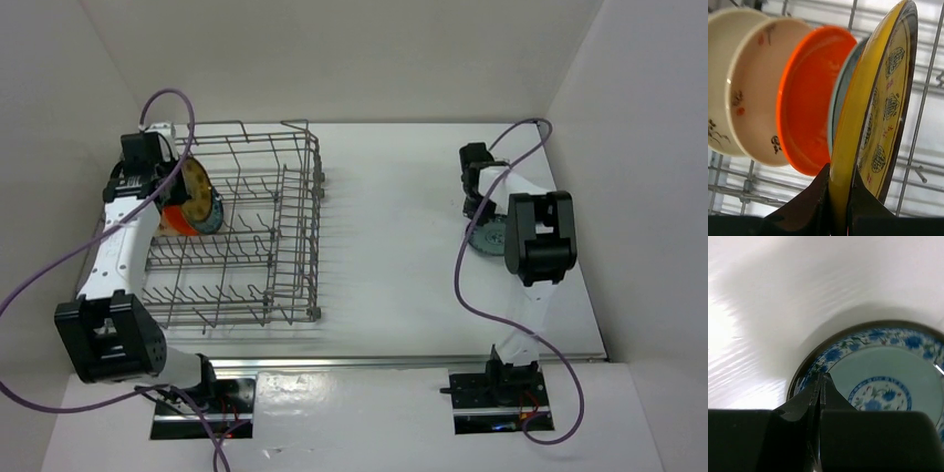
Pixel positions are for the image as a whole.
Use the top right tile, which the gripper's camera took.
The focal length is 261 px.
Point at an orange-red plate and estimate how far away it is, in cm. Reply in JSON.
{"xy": [808, 103], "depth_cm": 24.7}
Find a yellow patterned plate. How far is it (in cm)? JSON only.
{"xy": [888, 103], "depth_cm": 20.6}
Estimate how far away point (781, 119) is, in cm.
20.9
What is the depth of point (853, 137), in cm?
9.8
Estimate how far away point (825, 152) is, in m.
0.272
